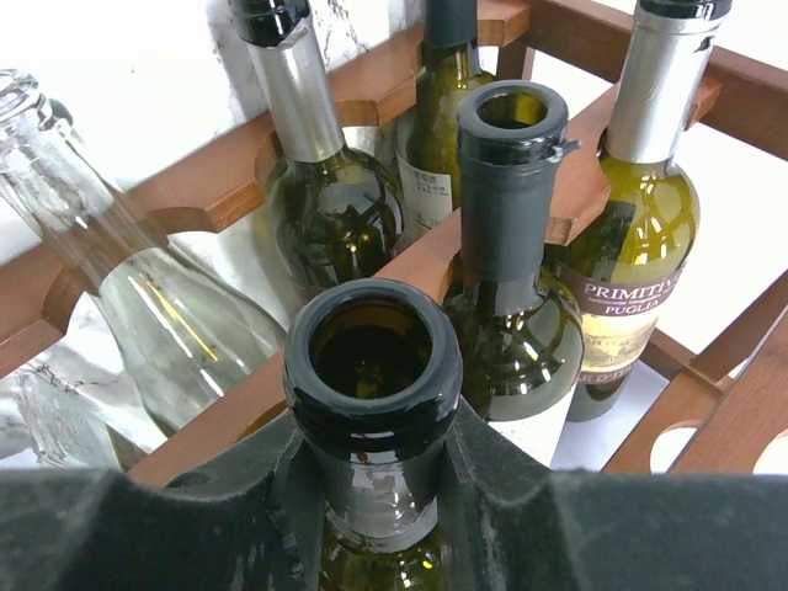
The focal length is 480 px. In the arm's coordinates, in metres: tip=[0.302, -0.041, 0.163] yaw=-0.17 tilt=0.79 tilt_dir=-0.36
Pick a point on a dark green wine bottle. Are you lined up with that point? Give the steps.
Dark green wine bottle: pixel (515, 319)
Where the gripper would land if lowered straight down: (196, 194)
Error right in the image: about 0.044 m
Error up in the image: about -0.005 m
Image right, in the arm's axes = (cos(yaw), sin(yaw)) = (cos(-0.17), sin(-0.17)) = (0.986, -0.169)
Image up, in the arm's axes = (-sin(yaw), cos(yaw)) = (0.169, 0.986)
Move = error right * image right + error up * image up = 0.044 * (0.986, -0.169) + (-0.005) * (0.169, 0.986) = (0.043, -0.012) m
Target = tip + move = (0.302, -0.041) + (0.043, -0.012) = (0.345, -0.053) m
Length of the move = sqrt(0.043^2 + (-0.012)^2) = 0.045 m
Lined up (within 0.02 m)? 0.045 >= 0.02, so no
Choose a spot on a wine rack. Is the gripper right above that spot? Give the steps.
Wine rack: pixel (206, 191)
Where the gripper would land if lowered straight down: (196, 194)
Error right in the image: about 0.006 m
Error up in the image: about -0.004 m
Image right, in the arm's axes = (cos(yaw), sin(yaw)) = (cos(-0.17), sin(-0.17)) = (0.986, -0.169)
Image up, in the arm's axes = (-sin(yaw), cos(yaw)) = (0.169, 0.986)
Move = error right * image right + error up * image up = 0.006 * (0.986, -0.169) + (-0.004) * (0.169, 0.986) = (0.005, -0.005) m
Target = tip + move = (0.302, -0.041) + (0.005, -0.005) = (0.307, -0.046) m
Length of the move = sqrt(0.005^2 + (-0.005)^2) = 0.007 m
Lined up (within 0.02 m)? 0.007 < 0.02, so yes
